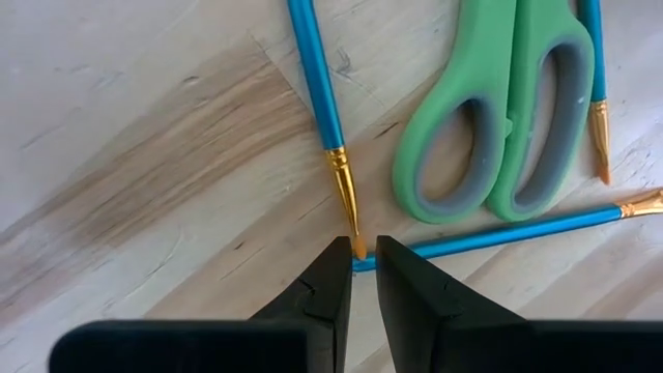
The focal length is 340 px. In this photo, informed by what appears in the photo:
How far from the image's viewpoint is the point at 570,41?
0.10 meters

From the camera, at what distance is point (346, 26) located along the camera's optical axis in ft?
0.29

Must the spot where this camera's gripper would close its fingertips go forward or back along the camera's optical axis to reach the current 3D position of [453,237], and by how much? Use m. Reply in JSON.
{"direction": "forward", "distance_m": 0.023}

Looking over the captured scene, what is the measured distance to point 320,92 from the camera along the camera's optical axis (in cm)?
9.2

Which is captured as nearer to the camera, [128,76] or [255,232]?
[128,76]

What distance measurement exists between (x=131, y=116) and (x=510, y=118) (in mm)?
112

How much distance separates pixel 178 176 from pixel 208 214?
0.01 m

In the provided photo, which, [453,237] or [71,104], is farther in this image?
[453,237]

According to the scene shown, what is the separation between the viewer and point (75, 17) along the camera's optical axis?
72mm

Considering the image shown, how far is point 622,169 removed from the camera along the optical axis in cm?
14.7

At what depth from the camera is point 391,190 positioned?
0.375 feet

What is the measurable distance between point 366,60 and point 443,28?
25 mm

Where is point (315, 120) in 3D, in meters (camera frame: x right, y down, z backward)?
(-0.005, -0.020, -0.097)

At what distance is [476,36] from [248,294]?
107 mm

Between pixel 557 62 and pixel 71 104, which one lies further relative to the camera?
pixel 557 62

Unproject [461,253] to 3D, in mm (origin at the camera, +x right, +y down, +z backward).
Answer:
(53, 26, -139)

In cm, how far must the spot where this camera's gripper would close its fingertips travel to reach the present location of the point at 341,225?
1.2

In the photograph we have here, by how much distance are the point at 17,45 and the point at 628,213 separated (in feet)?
0.74

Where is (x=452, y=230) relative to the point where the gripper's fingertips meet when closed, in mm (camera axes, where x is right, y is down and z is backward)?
(36, -3, -21)

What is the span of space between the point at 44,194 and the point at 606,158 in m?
0.20

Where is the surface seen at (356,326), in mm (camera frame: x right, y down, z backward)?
(9, 57, -138)

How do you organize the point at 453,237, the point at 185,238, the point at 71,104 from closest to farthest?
the point at 71,104
the point at 185,238
the point at 453,237

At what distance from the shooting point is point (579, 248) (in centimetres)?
16.2

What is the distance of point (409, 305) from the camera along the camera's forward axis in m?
0.07

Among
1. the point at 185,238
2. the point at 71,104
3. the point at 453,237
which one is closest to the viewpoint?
the point at 71,104

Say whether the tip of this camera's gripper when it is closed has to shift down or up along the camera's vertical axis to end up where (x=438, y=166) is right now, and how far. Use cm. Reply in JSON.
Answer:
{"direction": "up", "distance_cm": 2.7}

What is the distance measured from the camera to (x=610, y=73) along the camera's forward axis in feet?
0.40
